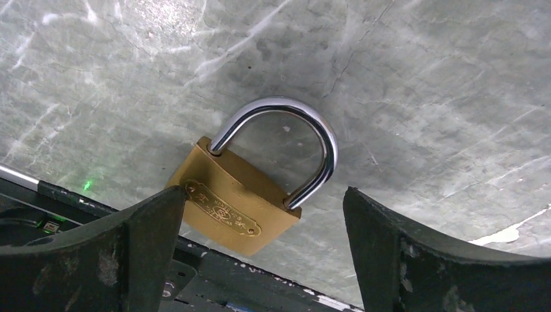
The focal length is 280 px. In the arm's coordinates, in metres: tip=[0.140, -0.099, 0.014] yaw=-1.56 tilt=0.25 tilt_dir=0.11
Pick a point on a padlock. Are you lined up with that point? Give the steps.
Padlock: at (240, 210)
Going straight down, the gripper lands at: (263, 190)
Offset right in the picture: about -0.012 m
Offset up in the picture: about -0.011 m
Picture right, in the arm's axes = (cos(yaw), sin(yaw)) = (cos(-1.56), sin(-1.56)) = (0.011, -1.000)
Picture up, in the arm's axes = (-sin(yaw), cos(yaw)) = (1.000, 0.011)
Move = offset right * picture right + offset up * picture up = -0.012 * (0.011, -1.000) + (-0.011) * (1.000, 0.011) = (-0.011, 0.012) m
New position = tip + move = (0.140, -0.099) + (-0.011, 0.012) = (0.129, -0.087) m
Length of the move = sqrt((-0.011)^2 + 0.012^2) = 0.016 m
Lined up (within 0.02 m)? 0.016 < 0.02, so yes
